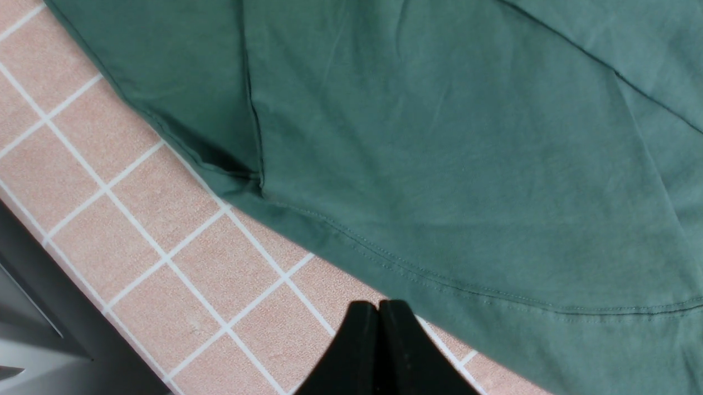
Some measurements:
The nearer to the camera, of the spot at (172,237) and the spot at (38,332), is the spot at (172,237).
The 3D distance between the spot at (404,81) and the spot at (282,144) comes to 7 cm.
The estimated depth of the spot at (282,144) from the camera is 27 cm.
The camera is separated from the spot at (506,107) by 27 cm.
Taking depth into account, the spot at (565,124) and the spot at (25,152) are 29 cm apart.
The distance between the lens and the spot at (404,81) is 27 cm.
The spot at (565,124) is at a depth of 27 cm.
